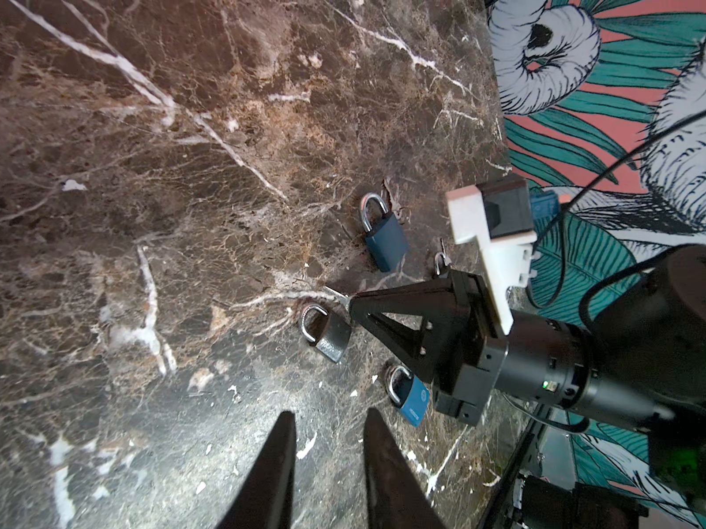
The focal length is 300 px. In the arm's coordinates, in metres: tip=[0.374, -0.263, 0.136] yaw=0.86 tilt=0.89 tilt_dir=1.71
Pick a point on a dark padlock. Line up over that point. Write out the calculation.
Dark padlock: pixel (329, 336)
Spot straight below the gripper: (201, 367)
Offset right in the picture ≈ 0.095 m
Offset up in the picture ≈ 0.013 m
Picture right, in the arm's axes = (cos(yaw), sin(yaw)) = (cos(0.86), sin(0.86)) = (0.652, 0.758)
Picture up, in the arm's axes = (-sin(yaw), cos(yaw)) = (-0.758, 0.652)
Move = offset right * picture right + offset up * picture up = 0.095 * (0.652, 0.758) + 0.013 * (-0.758, 0.652) = (0.052, 0.080) m
Target = tip + move = (0.374, -0.263) + (0.052, 0.080) = (0.426, -0.183) m
Distance to move = sqrt(0.052^2 + 0.080^2) = 0.095 m
Lined up before the move (within 0.02 m)? 0.095 >= 0.02, so no
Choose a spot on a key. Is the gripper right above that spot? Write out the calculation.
Key: pixel (336, 294)
Spot straight below the gripper: (201, 367)
Offset right in the picture ≈ 0.111 m
Offset up in the picture ≈ 0.044 m
Picture right, in the arm's axes = (cos(yaw), sin(yaw)) = (cos(0.86), sin(0.86)) = (0.652, 0.758)
Picture up, in the arm's axes = (-sin(yaw), cos(yaw)) = (-0.758, 0.652)
Move = offset right * picture right + offset up * picture up = 0.111 * (0.652, 0.758) + 0.044 * (-0.758, 0.652) = (0.039, 0.113) m
Target = tip + move = (0.374, -0.263) + (0.039, 0.113) = (0.413, -0.150) m
Distance to move = sqrt(0.039^2 + 0.113^2) = 0.120 m
Lined up (within 0.02 m)? 0.120 >= 0.02, so no
